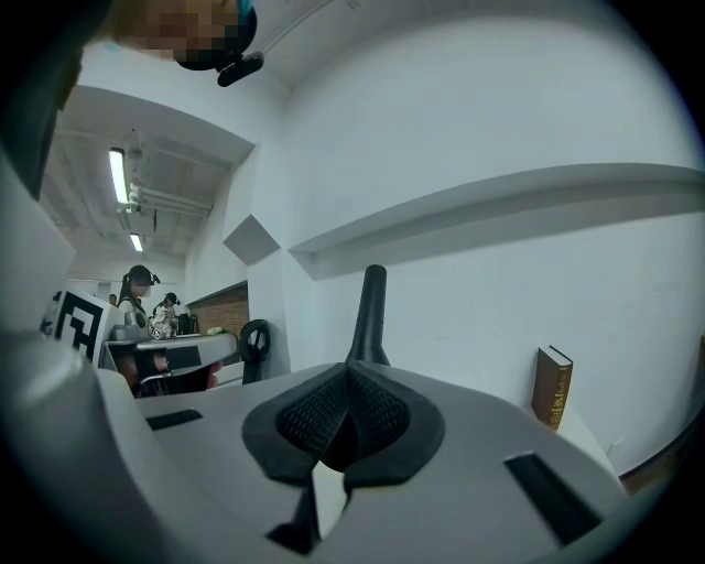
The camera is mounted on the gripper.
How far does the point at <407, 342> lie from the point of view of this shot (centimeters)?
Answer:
About 58.5 cm
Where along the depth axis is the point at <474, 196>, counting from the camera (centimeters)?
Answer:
About 42.2 cm
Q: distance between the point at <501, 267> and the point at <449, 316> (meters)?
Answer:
About 0.238 m
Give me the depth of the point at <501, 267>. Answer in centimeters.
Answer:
About 42.7 cm
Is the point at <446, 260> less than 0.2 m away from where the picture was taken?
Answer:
No
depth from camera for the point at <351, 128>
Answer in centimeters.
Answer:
About 57.4 cm
